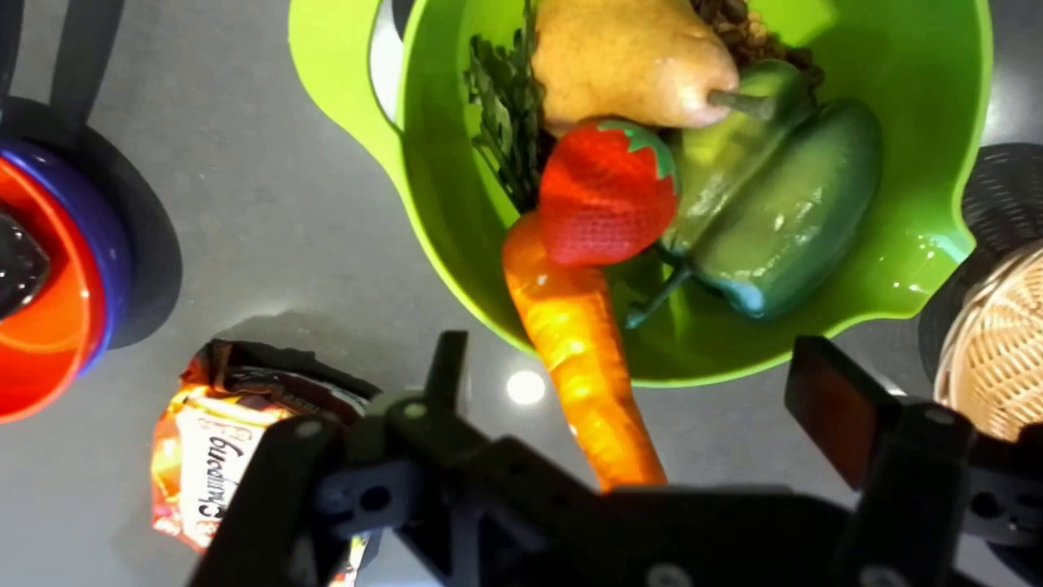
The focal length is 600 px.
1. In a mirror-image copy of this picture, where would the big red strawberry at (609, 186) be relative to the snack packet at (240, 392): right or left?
left
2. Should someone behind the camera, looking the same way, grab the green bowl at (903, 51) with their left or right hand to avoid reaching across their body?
right
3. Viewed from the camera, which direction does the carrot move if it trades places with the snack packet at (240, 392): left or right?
left
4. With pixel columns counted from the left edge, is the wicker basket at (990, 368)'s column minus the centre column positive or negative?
positive
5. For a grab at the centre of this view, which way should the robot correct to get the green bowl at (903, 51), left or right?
right
